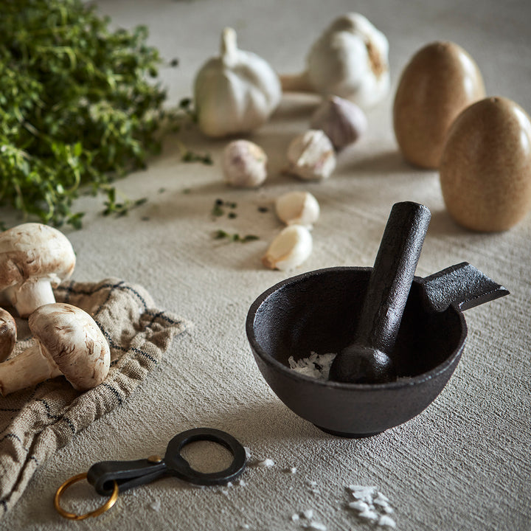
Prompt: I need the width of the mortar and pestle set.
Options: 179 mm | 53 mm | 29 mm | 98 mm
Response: 98 mm

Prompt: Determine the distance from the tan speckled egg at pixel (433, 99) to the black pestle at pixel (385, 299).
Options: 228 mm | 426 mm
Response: 228 mm

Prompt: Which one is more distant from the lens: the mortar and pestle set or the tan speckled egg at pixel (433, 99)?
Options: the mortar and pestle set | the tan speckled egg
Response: the tan speckled egg

